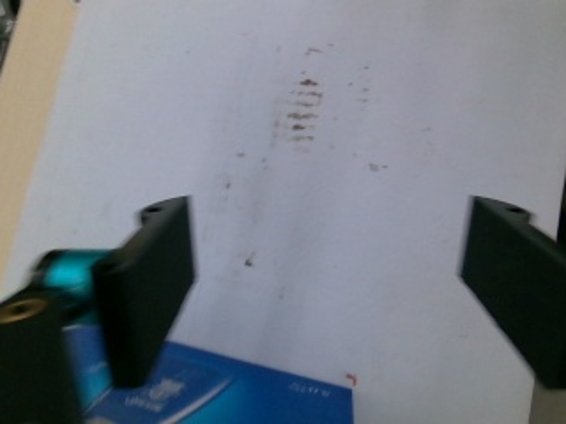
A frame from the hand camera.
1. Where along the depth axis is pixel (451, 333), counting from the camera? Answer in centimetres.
31.9 centimetres.
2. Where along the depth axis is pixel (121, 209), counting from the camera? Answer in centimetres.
38.1 centimetres.
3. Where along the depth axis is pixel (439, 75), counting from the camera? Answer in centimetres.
35.0 centimetres.
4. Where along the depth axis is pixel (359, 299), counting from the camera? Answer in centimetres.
33.4 centimetres.
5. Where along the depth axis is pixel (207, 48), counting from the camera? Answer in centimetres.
39.0 centimetres.
